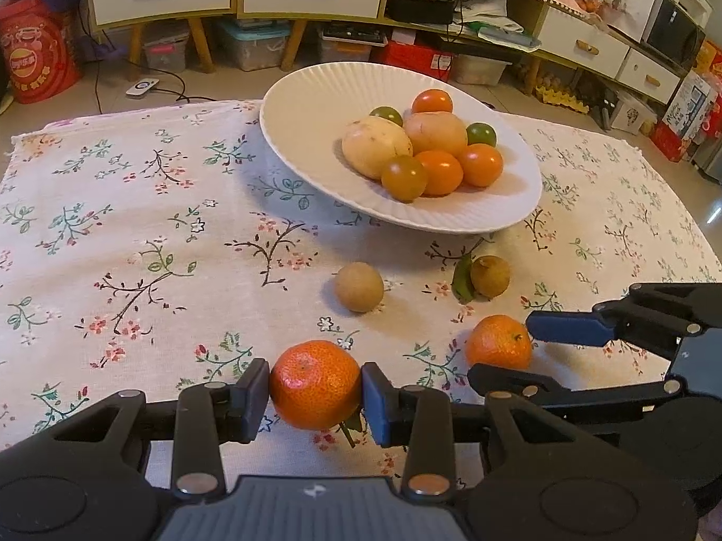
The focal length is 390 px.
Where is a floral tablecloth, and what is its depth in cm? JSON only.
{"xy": [114, 234], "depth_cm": 22.2}
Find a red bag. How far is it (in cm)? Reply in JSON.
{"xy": [36, 50], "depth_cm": 76.9}
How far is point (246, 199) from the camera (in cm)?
25.0
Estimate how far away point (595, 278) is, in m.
0.250
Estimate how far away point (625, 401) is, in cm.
10.2
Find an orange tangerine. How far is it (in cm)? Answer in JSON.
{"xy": [316, 383], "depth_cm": 13.9}
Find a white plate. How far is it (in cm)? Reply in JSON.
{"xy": [304, 128], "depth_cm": 26.9}
